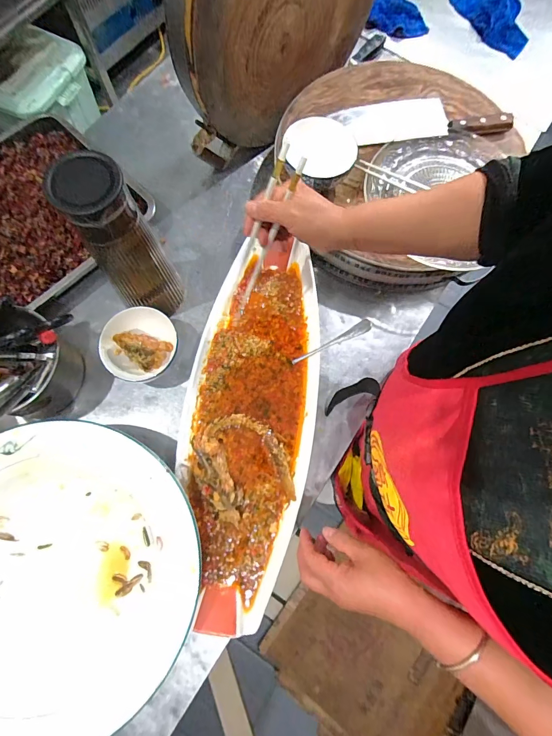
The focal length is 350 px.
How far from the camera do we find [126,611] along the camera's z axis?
48.3 cm

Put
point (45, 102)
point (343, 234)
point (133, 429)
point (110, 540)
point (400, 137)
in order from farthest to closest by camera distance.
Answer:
point (45, 102) > point (400, 137) > point (133, 429) > point (110, 540) > point (343, 234)

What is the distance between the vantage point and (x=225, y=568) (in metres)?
0.50

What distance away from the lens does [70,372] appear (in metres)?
0.58

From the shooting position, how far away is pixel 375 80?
26.64 inches

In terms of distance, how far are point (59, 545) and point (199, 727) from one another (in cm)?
114.6

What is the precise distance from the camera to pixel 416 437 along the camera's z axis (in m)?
0.29

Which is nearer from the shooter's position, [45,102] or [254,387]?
[254,387]

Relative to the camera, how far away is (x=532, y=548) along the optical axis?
0.19m

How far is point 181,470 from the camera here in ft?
1.73

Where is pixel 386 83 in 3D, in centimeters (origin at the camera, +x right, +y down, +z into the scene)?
(21.5, -55.2, 68.0)

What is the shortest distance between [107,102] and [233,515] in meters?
1.85

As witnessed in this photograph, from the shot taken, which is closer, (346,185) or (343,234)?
(343,234)

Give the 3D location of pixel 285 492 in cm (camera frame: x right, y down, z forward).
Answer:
(1.5, 18.8, 53.1)

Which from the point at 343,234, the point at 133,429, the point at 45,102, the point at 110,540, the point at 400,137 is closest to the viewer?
the point at 343,234

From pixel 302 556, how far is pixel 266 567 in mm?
97

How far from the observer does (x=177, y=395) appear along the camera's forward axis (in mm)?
597

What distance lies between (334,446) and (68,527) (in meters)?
0.42

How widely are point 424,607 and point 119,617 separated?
1.321ft

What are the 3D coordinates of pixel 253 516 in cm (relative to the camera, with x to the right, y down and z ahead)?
(-3.3, 22.1, 52.2)

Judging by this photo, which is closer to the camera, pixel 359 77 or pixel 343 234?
pixel 343 234

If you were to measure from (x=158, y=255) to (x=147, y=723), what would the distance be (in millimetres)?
673

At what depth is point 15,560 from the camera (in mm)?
491
